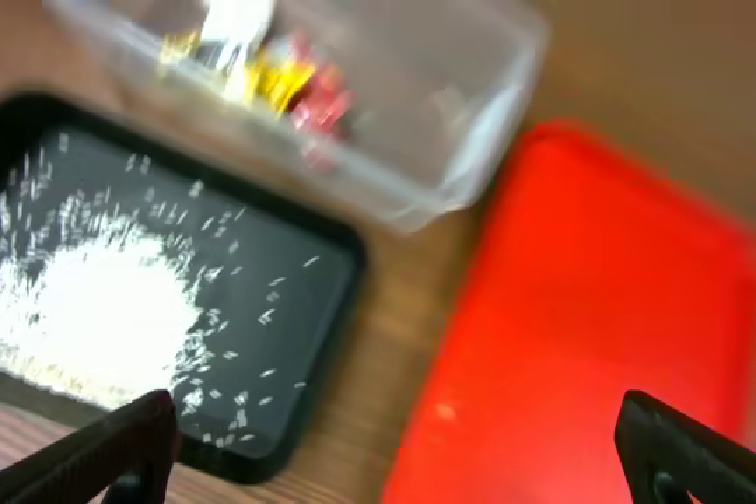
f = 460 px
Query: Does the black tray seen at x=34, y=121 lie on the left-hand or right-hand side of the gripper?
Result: left
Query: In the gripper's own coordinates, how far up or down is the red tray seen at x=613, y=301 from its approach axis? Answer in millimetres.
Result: 152mm down
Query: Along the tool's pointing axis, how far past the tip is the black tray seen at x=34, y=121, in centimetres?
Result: roughly 27cm
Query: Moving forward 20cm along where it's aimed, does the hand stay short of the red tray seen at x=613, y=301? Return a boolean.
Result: true
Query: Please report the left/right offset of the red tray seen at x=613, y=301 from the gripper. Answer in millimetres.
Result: 196mm right
